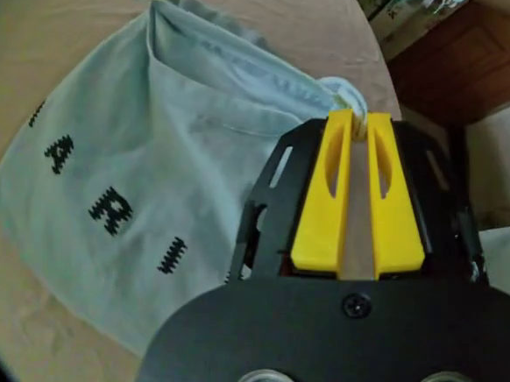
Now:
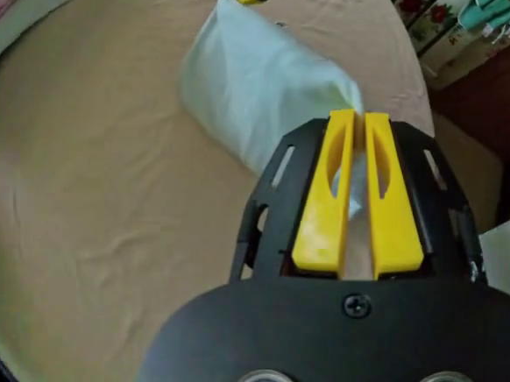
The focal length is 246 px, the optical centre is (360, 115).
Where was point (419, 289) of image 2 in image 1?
on the gripper
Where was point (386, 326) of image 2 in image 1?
on the gripper
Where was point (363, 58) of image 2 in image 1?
[305, 20]
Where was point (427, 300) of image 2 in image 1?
on the gripper
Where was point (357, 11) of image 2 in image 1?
out of view
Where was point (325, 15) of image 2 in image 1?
out of view
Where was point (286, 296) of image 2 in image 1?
on the gripper
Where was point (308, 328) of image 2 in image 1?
on the gripper
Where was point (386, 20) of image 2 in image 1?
out of view
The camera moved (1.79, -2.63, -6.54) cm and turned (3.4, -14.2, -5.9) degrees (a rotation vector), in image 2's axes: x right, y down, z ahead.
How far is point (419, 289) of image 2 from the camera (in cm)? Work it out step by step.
Match in image 1: it moves with the camera, so can't triangulate
Depth by eye ≈ 4.9 cm
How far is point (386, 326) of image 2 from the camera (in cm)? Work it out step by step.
Match in image 1: it moves with the camera, so can't triangulate
Depth by eye ≈ 4.2 cm
